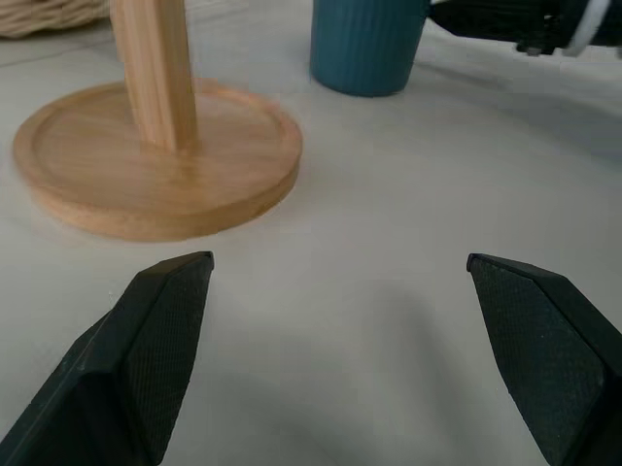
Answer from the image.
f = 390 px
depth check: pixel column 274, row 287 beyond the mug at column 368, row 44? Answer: no
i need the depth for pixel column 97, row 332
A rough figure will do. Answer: Close to 6 centimetres.
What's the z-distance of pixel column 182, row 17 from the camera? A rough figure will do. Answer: Pixel column 182, row 17 sits about 15 centimetres away.
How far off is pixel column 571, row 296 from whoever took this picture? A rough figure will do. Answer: It's roughly 7 centimetres from the lens.
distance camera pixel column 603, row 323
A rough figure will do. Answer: I'd say 7 centimetres.
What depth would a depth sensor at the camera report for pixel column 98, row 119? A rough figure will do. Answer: Estimated at 19 centimetres.
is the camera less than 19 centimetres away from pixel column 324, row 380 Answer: yes
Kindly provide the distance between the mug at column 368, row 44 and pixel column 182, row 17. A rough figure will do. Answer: The distance is about 13 centimetres.
